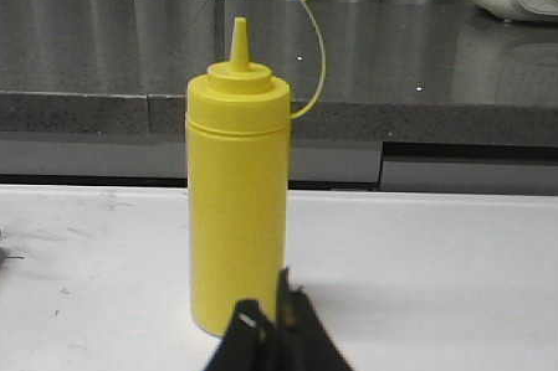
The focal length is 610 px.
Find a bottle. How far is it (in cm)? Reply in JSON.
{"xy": [239, 104], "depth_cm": 32.8}
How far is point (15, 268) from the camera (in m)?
0.468
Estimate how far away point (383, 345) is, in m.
0.399
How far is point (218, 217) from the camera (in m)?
0.357
